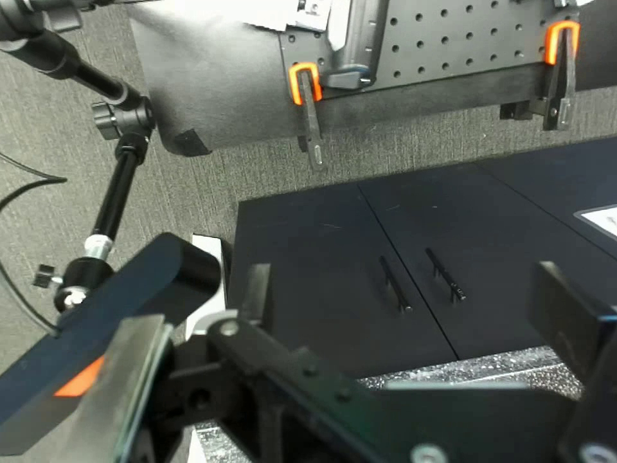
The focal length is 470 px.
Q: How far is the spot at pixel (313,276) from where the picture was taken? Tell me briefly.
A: 86.6 centimeters or so.
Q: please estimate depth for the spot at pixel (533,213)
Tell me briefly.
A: About 97.0 centimeters.
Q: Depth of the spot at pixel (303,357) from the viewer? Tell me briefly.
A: The spot at pixel (303,357) sits about 9.6 centimeters away.
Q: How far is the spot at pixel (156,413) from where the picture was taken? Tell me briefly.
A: Roughly 10.6 centimeters from the viewpoint.
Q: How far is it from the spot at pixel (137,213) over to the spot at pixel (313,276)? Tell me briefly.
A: They're about 69.6 centimeters apart.
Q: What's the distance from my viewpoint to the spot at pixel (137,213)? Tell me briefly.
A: The camera is 134.2 centimeters from the spot at pixel (137,213).
